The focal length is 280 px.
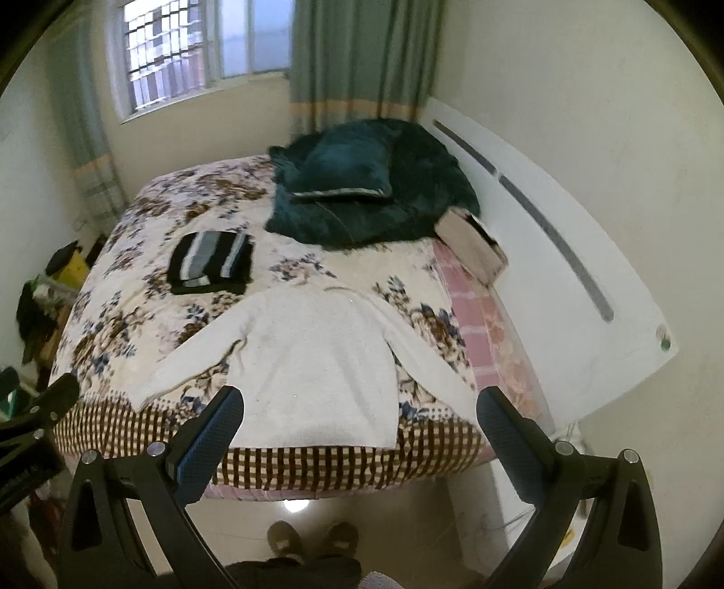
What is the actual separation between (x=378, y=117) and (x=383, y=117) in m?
0.031

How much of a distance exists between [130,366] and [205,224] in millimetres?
657

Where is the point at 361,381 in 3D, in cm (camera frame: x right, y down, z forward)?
(0.7, 18.9, 67.4)

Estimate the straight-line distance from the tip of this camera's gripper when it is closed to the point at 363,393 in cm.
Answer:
55.2

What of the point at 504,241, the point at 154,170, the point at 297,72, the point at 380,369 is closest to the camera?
the point at 380,369

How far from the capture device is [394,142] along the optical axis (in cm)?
111.2

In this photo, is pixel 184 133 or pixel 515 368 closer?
pixel 515 368

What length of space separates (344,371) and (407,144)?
3.312 feet

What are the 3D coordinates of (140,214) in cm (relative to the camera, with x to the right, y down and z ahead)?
(-115.6, -47.6, 107.9)

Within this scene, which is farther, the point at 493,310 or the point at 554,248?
the point at 493,310

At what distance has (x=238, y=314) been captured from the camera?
2.509 ft

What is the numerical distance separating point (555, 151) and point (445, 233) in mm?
522

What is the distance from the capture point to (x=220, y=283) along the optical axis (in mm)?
795

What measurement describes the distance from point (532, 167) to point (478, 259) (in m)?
0.399

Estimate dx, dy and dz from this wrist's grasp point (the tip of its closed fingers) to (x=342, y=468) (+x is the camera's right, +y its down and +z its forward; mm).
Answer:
(-37, 329, 416)

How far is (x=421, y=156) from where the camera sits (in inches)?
40.19

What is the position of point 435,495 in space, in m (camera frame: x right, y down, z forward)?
(0.292, 0.732, 0.857)

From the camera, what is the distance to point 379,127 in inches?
44.05

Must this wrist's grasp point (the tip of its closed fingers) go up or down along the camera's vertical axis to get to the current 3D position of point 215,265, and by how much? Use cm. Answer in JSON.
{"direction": "up", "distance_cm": 16.1}

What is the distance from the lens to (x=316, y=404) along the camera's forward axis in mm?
626

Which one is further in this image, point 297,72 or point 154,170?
point 154,170

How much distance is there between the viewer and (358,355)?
719 mm

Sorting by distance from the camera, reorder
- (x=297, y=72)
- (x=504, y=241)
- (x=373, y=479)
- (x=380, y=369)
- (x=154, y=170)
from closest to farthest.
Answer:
(x=373, y=479)
(x=380, y=369)
(x=504, y=241)
(x=297, y=72)
(x=154, y=170)

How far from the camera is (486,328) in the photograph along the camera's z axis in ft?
2.724

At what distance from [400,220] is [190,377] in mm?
840

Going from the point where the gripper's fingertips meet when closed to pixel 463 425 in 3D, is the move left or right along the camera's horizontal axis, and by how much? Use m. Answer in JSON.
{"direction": "right", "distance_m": 0.260}

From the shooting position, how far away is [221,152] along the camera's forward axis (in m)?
1.536
